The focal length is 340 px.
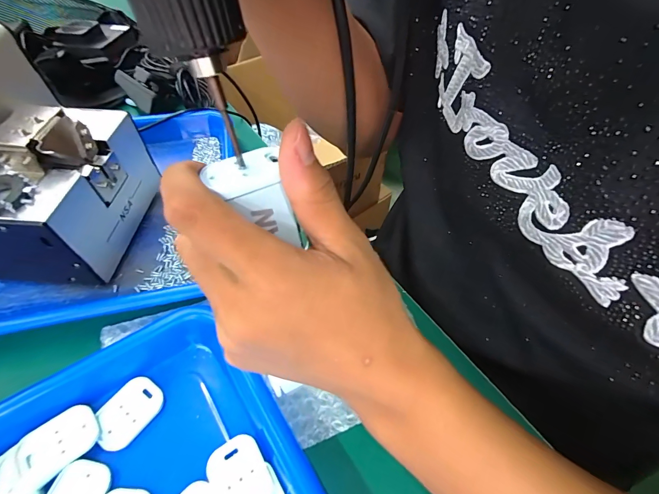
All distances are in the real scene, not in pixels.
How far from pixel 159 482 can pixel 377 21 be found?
31.8cm

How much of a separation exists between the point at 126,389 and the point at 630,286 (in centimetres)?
27.6

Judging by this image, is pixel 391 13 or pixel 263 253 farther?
pixel 391 13

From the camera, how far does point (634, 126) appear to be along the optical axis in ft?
0.35

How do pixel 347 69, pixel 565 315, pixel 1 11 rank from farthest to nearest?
pixel 1 11 → pixel 347 69 → pixel 565 315

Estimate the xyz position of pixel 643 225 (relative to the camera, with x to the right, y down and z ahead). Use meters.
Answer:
(0.107, -0.007, 0.116)

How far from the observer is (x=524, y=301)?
0.20 meters

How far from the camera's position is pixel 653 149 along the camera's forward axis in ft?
0.35

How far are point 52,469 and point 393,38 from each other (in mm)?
336

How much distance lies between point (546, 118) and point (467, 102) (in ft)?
0.18

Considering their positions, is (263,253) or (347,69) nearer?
(263,253)

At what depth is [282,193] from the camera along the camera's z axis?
0.14m

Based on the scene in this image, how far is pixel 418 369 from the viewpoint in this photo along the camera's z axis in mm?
153

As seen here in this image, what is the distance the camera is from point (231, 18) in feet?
0.36

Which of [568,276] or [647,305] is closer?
[647,305]

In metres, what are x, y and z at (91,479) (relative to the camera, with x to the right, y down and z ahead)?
(-0.134, 0.131, 0.193)

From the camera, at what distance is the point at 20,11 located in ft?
1.57

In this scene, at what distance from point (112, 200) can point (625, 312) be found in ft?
1.06

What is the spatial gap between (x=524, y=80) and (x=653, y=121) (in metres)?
0.06

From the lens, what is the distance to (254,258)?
0.12m

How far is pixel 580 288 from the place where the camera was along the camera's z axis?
153mm

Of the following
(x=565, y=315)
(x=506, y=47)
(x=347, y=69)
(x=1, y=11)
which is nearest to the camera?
(x=506, y=47)

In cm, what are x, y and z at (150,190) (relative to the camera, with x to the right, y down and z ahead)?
(-16.6, -5.3, 31.8)
